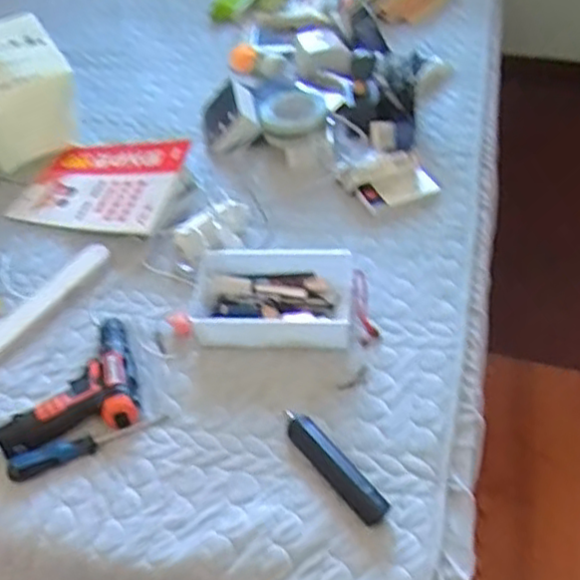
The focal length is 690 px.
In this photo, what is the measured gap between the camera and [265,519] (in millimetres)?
780

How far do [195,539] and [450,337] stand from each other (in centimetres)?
43.4

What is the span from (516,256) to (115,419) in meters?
1.225

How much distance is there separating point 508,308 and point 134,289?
110.2 centimetres

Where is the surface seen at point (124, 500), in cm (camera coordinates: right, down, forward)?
(-19.8, 25.1, 81.4)

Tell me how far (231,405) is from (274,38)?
39.99 inches

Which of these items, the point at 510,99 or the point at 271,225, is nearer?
the point at 271,225

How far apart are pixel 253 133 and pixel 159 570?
801mm

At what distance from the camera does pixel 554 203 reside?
1704 millimetres

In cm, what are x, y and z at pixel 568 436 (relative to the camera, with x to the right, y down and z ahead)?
(54.7, 28.9, 136.7)

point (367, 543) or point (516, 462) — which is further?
point (516, 462)

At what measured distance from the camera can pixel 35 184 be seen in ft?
4.063

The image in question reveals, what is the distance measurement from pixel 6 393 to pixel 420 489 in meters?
0.562

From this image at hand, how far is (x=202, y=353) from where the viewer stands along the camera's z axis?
0.977 meters

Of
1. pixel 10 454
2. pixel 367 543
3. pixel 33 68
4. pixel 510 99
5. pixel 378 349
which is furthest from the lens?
pixel 510 99

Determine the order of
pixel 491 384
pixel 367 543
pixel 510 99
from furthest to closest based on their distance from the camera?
pixel 510 99, pixel 491 384, pixel 367 543

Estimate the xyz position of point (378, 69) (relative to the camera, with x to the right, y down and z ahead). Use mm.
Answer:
(163, -409, 1289)

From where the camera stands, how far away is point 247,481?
0.826m

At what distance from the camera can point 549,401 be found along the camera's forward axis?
143.9 centimetres

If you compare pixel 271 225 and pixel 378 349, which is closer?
pixel 378 349

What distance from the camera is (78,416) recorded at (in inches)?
34.62

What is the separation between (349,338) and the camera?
96.0 cm

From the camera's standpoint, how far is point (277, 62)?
1.490 meters
